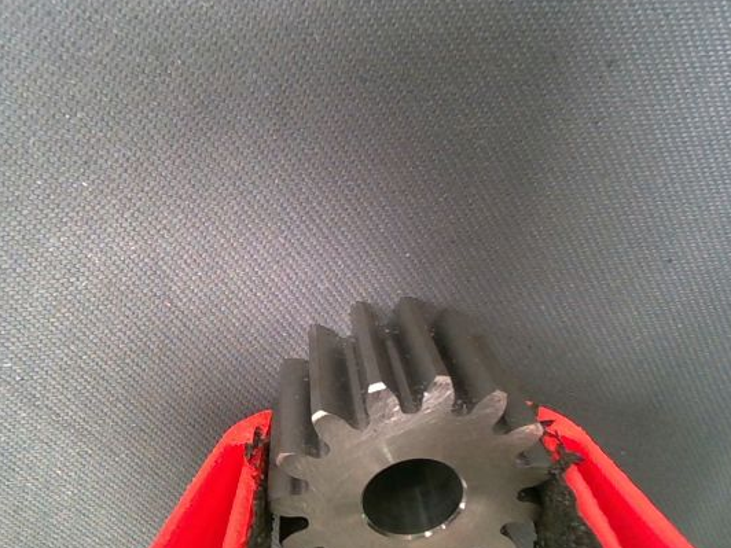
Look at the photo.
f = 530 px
[request] Can you tell how far the smaller gear at (404, 480) is from the camera in centimetres? A rough figure will do. Reply in plain English.
[reply] Close to 8 cm.
[request] Is pixel (138, 287) more in the foreground than pixel (704, 374)?
[reply] Yes.
[request] the depth at pixel (412, 51) in centimetres? A rough figure will do. Reply in plain English.
[reply] It's 8 cm away.
[request] I'm wondering how far pixel (127, 451) is from pixel (412, 51). Answer in centimetres. A rough figure will do. Reply in plain English.
[reply] Straight line: 9 cm.
